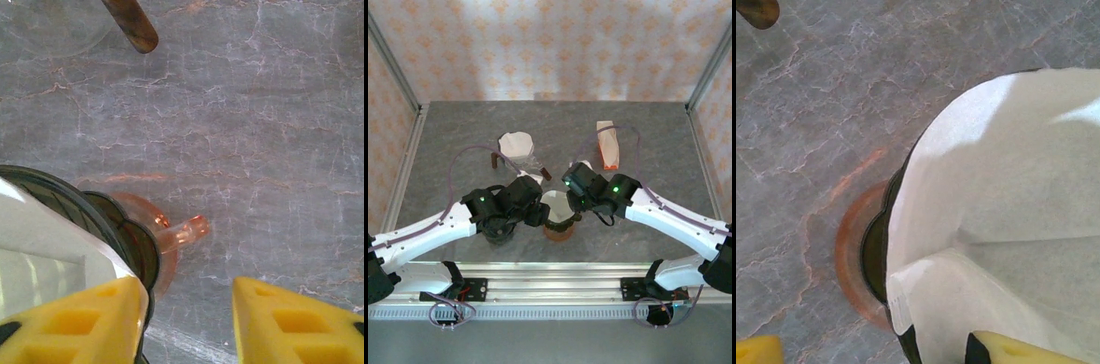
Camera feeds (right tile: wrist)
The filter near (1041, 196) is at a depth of 123 mm.
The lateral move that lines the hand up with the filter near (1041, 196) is 56 mm to the right.
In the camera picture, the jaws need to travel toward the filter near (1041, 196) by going up.
